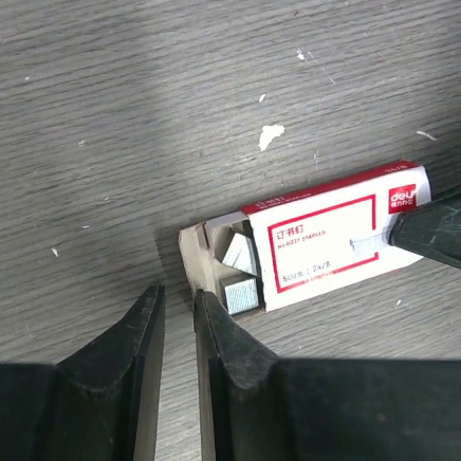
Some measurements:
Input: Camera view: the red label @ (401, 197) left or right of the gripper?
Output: right
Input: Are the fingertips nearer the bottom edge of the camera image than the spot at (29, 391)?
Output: no
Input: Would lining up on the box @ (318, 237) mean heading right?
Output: yes
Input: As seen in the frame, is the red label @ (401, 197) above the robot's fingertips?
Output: yes
